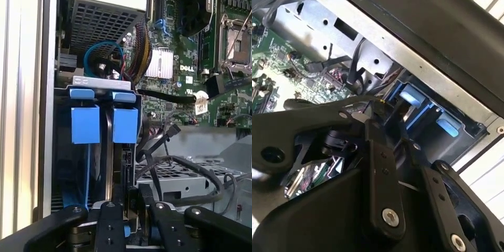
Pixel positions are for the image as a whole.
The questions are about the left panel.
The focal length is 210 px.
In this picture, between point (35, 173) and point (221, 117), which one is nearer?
point (35, 173)

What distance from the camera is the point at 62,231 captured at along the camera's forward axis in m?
0.097

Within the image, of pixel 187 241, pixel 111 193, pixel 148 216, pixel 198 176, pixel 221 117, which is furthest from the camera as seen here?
pixel 221 117

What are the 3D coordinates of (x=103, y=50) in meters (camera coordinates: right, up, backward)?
(-0.024, 0.079, -0.218)

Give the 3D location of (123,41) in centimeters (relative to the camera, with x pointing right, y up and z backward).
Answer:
(-0.4, 11.8, -29.1)

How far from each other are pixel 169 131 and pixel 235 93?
160mm

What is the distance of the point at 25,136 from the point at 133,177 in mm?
188

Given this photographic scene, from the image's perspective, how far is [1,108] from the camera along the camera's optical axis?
0.269 meters

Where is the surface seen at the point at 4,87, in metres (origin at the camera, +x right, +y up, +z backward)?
(-0.163, 0.051, -0.270)

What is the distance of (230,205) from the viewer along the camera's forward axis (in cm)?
23.1

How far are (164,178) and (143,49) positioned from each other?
0.148 m

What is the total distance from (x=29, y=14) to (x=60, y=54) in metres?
0.184

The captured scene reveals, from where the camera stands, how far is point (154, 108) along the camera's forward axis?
31.8cm

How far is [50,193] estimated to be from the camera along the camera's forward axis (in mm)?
133

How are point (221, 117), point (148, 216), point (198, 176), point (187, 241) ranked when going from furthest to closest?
point (221, 117) → point (198, 176) → point (148, 216) → point (187, 241)

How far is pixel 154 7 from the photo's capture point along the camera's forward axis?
1.032 ft

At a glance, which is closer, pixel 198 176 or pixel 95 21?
pixel 95 21

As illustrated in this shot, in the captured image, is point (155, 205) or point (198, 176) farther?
point (198, 176)

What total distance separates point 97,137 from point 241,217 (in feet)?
0.601

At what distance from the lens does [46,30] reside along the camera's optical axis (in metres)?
0.126

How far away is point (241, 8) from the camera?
366 mm

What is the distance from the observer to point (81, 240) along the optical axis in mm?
103

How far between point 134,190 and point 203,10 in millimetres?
237
